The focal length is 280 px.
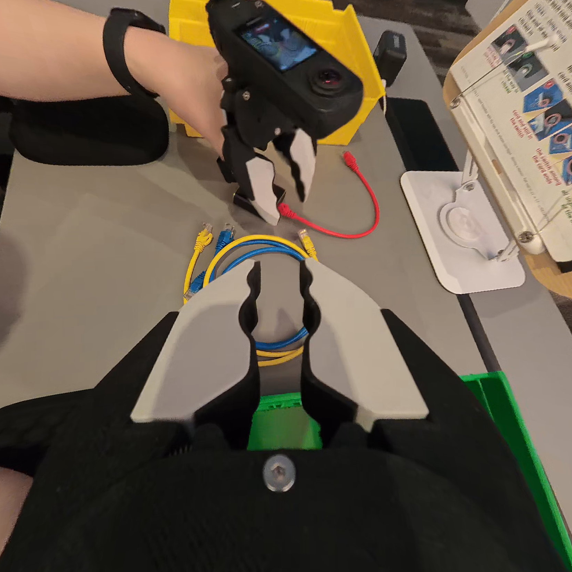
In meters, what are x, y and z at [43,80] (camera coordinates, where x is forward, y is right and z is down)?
(0.263, -0.237, -0.201)

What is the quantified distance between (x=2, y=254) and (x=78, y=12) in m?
0.25

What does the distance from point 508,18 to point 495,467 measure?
18.78 inches

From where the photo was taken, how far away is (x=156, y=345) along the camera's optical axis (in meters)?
0.08

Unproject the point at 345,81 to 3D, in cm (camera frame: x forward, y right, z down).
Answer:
(16.5, 3.6, -12.4)

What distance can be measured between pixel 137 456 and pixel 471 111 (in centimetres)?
45.1

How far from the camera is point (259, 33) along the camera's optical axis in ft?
0.58

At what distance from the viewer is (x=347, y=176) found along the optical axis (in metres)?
0.45

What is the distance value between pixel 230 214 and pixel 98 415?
0.35 meters

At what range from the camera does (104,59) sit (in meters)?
0.24

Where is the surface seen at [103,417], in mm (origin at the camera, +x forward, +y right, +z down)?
(64, -42, 30)

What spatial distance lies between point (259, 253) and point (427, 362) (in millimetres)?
300

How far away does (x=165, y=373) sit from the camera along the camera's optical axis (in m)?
0.07

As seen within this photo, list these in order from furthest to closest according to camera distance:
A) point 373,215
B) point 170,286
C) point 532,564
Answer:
point 373,215
point 170,286
point 532,564

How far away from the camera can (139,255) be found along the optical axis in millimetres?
336

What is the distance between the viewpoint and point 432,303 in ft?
1.32

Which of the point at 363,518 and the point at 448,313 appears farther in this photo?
the point at 448,313

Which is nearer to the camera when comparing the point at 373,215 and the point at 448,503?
the point at 448,503

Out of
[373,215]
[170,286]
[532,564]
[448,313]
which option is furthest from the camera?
[373,215]

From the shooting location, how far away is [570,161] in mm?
268

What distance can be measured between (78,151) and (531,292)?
689 millimetres

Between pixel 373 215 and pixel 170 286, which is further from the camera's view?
pixel 373 215

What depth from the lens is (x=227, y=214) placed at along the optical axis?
0.38m
